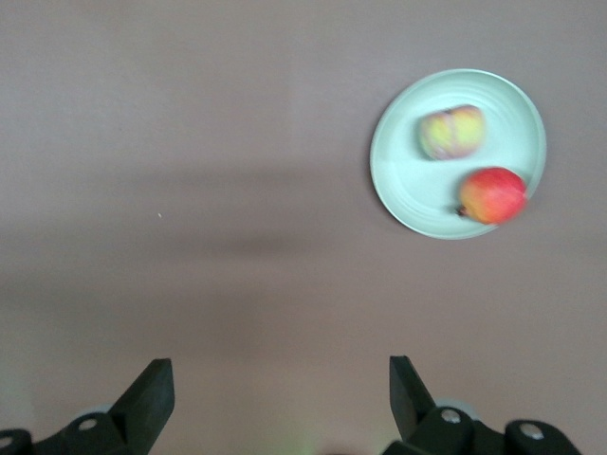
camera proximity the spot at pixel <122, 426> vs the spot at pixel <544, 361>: spot at pixel <122, 426>
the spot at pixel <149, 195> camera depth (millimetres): 574
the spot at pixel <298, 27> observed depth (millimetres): 490
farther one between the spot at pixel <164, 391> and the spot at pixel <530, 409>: spot at pixel <530, 409>
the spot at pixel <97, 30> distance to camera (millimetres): 517
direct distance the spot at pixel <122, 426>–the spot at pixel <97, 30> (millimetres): 583
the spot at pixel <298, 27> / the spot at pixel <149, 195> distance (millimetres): 331
